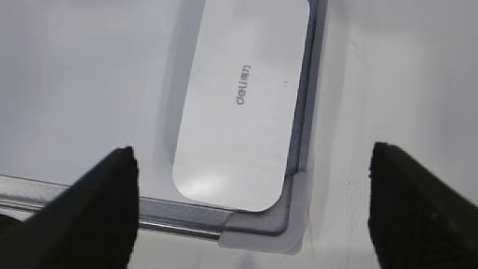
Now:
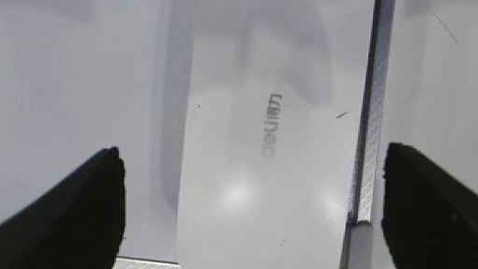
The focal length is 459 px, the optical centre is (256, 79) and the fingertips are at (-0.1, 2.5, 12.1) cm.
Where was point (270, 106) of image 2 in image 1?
[243, 72]
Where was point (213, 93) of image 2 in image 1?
[207, 60]
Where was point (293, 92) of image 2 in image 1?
[258, 65]
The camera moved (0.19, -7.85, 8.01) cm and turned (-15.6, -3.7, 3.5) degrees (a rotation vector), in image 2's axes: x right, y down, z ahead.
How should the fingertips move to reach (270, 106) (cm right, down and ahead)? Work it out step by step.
In image 1: (243, 72)
Lens distortion: small
Without the rotation = (243, 72) rotated by (15.6, 3.7, -3.5) degrees = (269, -57)
Shift in y = -57 − 106 = -163 px
Pixels from centre = -57 − 79 = -136 px
Depth = (focal length × move down − pixels from centre × move ahead) ÷ shift = (459 × (-7.85) − (-136) × 8.01) ÷ (-163) = (-3603.15 − (-1089.36)) ÷ (-163) = -2513.79 ÷ (-163) = 15.4 cm
Right of the camera = (x − centre x) × depth ÷ focal length = (270 − 256) × 15.4 ÷ 459 = 0.5 cm
Down from the camera = (y − centre y) × depth ÷ focal length = (106 − 79) × 15.4 ÷ 459 = 0.9 cm
From the fingertips = (right, down, depth) − fingertips = (0.5, 0.9, 15.4) − (-0.1, 2.5, 12.1) = (0.6, -1.6, 3.3) cm
Would the fingertips close on that exact spot? no
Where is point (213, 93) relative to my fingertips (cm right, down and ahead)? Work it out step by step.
In image 1: (207, 60)
Lens distortion: small
Without the rotation = (207, 60) rotated by (15.6, 3.7, -3.5) degrees = (230, -67)
Shift in y = -67 − 93 = -160 px
Pixels from centre = -67 − 79 = -146 px
Depth = (focal length × move down − pixels from centre × move ahead) ÷ shift = (459 × (-7.85) − (-146) × 8.01) ÷ (-160) = (-3603.15 − (-1169.46)) ÷ (-160) = -2433.69 ÷ (-160) = 15.2 cm
Right of the camera = (x − centre x) × depth ÷ focal length = (213 − 256) × 15.2 ÷ 459 = -1.4 cm
Down from the camera = (y − centre y) × depth ÷ focal length = (93 − 79) × 15.2 ÷ 459 = 0.5 cm
From the fingertips = (right, down, depth) − fingertips = (-1.4, 0.5, 15.2) − (-0.1, 2.5, 12.1) = (-1.3, -2.0, 3.1) cm
Would the fingertips close on that exact spot? no
